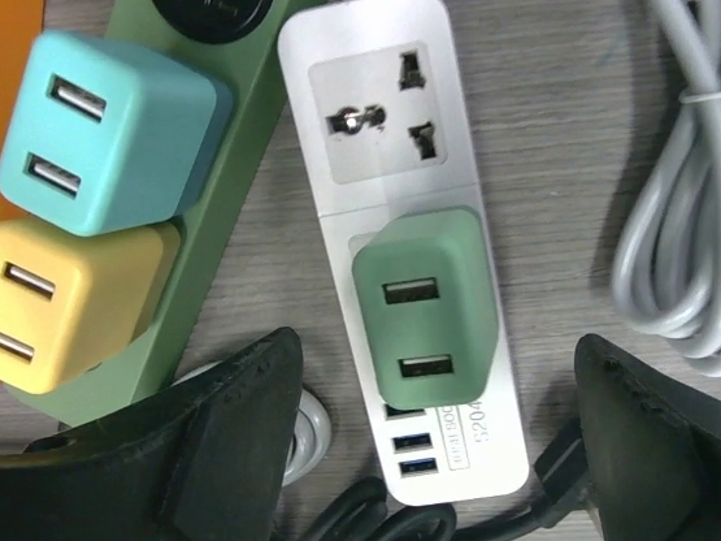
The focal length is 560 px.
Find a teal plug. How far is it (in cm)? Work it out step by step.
Location: (118, 121)
Opposite edges: (13, 113), (208, 169)
Apparent size = sqrt((208 - 13)^2 + (169 - 113)^2) = 203 px
Physical size ≈ 4.6 cm
Distance from the camera = focal length * physical size / apparent size = 560 * 4.6 / 203 = 12.7 cm
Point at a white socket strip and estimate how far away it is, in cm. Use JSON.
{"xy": [390, 172], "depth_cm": 16.2}
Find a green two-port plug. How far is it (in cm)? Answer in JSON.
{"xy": [424, 286], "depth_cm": 12.1}
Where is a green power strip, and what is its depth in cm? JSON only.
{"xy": [134, 375], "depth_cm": 18.5}
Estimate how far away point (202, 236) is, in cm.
17.7
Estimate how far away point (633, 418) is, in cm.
10.3
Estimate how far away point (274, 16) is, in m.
0.154
